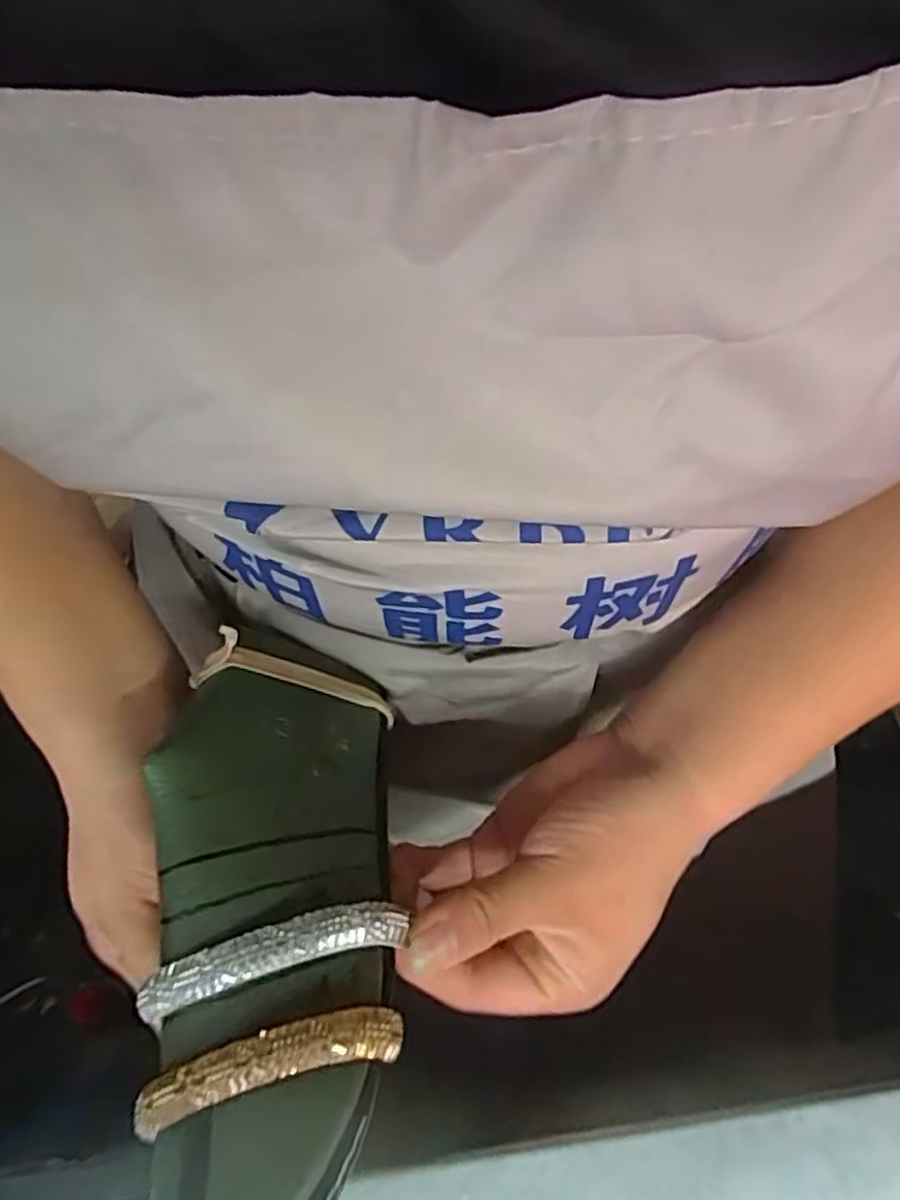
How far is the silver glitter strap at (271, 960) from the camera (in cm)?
23.9
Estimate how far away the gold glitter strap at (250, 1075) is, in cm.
22.4
